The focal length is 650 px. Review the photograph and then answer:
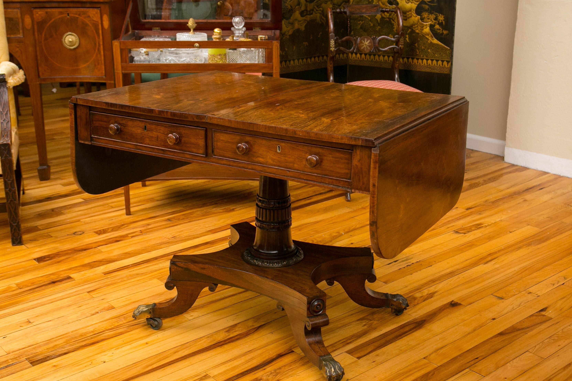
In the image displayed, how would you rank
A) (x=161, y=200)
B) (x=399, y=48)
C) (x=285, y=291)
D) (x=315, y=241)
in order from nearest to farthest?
1. (x=285, y=291)
2. (x=315, y=241)
3. (x=161, y=200)
4. (x=399, y=48)

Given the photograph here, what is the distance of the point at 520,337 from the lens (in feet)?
7.16

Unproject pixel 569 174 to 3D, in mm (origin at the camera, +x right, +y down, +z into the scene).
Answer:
(1706, -95, 3921)

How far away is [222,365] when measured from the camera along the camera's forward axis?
2041 millimetres

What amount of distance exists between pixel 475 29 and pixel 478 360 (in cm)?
288

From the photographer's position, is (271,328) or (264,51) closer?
(271,328)

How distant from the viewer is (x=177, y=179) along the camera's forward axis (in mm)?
3204

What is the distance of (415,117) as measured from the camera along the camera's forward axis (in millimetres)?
1857

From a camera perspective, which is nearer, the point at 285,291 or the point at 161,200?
the point at 285,291

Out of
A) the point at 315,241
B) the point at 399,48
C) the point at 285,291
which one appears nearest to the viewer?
the point at 285,291

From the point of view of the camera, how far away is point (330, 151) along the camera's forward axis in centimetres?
170

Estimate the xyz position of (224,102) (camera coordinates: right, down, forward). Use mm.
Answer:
(-190, -272, 2019)

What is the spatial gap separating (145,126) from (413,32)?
3.11 m

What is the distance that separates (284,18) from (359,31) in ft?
2.00

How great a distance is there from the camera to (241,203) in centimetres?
348

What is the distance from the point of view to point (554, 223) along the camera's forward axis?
3195 millimetres

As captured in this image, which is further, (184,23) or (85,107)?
(184,23)

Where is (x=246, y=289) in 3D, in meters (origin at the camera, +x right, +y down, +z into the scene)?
(-0.13, 0.33, 2.18)

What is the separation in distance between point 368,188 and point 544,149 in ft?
9.00

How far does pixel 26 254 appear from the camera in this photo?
9.34ft

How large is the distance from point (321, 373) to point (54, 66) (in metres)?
2.63

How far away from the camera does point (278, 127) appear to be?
1.72 m

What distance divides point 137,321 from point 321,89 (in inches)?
40.7
